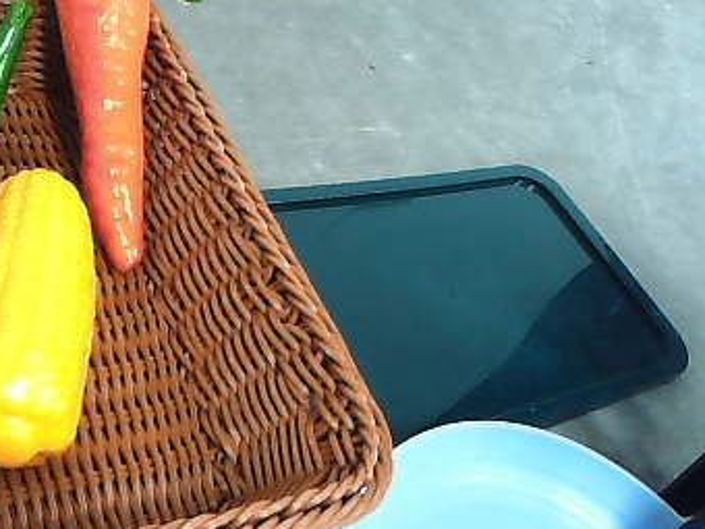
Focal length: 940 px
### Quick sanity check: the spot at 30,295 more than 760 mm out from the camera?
No.

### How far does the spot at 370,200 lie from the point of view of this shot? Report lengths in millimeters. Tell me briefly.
Measured from the camera, the spot at 370,200 is 523 mm away.

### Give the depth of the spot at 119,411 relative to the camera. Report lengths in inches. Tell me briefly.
The spot at 119,411 appears at a camera distance of 13.8 in.

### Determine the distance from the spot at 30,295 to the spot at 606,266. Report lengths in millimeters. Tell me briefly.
The straight-line distance between the spot at 30,295 and the spot at 606,266 is 370 mm.

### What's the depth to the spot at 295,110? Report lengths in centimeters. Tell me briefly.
The spot at 295,110 sits 55.5 cm from the camera.

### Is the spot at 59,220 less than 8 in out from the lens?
No.

